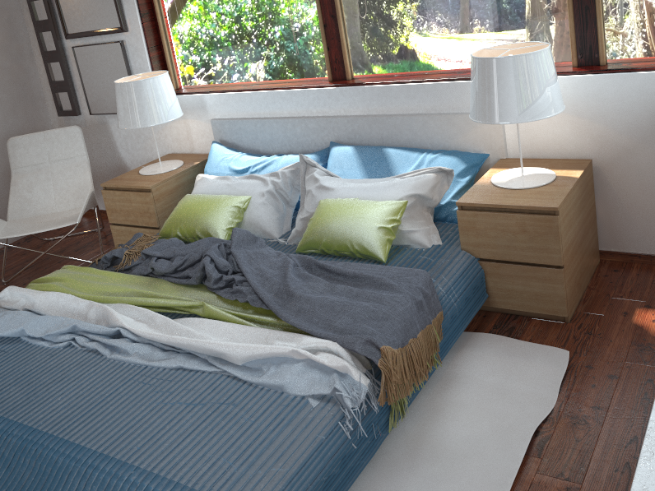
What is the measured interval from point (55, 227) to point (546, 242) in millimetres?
2857

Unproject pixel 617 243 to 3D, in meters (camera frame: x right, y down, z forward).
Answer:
(1.37, -0.01, 3.47)

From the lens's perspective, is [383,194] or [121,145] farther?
[121,145]

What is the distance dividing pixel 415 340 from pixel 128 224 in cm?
242

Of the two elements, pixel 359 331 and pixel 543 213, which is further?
pixel 543 213

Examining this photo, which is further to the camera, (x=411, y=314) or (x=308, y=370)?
(x=411, y=314)

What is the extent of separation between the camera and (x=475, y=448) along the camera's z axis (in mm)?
2458

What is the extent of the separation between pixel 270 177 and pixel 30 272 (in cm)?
184

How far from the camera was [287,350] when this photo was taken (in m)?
2.40

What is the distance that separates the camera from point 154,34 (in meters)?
4.57

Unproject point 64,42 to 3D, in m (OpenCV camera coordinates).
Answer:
(-1.88, -1.44, 4.92)

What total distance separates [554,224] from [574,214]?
9.6 inches

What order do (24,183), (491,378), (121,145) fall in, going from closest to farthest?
(491,378) < (24,183) < (121,145)

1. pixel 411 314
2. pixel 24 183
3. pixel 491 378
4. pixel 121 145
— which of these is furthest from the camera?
pixel 121 145

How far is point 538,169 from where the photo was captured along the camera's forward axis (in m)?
3.29

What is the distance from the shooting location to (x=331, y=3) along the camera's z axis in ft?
12.6

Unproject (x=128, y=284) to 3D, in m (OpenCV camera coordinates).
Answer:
(-0.88, 0.17, 3.21)

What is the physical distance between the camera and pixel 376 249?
3136 mm

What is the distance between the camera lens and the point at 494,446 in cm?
245

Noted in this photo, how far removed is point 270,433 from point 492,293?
4.45 feet

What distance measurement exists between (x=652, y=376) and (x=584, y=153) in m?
1.11

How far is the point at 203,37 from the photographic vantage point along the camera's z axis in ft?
14.5

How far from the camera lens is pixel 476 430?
2536mm
